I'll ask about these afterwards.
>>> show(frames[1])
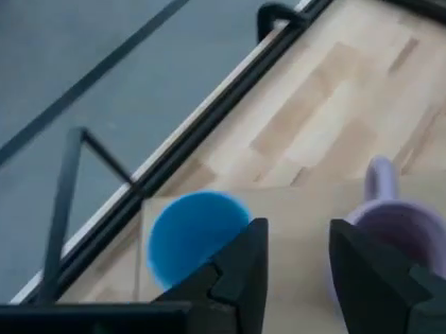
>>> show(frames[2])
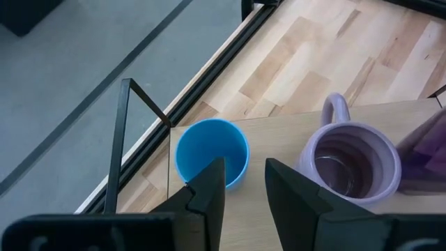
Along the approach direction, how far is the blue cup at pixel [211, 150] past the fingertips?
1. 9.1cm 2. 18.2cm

2

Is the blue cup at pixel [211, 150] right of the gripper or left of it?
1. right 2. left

2

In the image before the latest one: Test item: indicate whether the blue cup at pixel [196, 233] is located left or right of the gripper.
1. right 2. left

2

